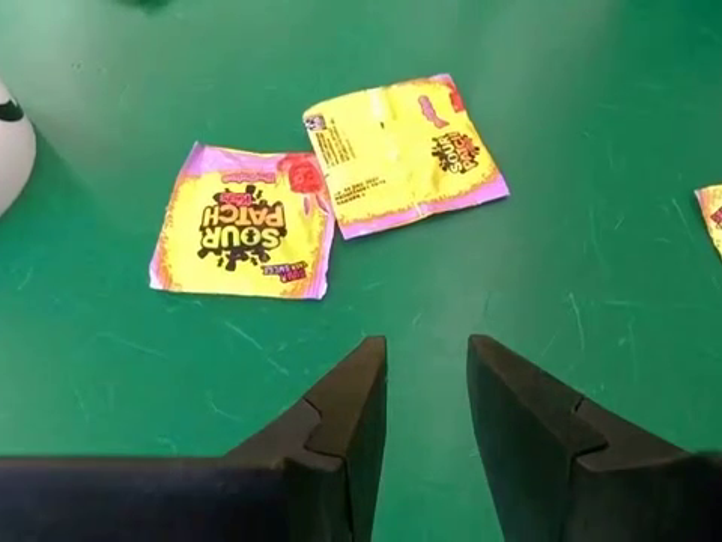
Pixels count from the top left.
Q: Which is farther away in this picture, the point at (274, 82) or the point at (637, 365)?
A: The point at (274, 82).
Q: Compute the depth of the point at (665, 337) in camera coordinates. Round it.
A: 20 centimetres.
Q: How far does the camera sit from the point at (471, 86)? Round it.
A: 27 centimetres.
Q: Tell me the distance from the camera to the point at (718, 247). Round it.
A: 21 centimetres.
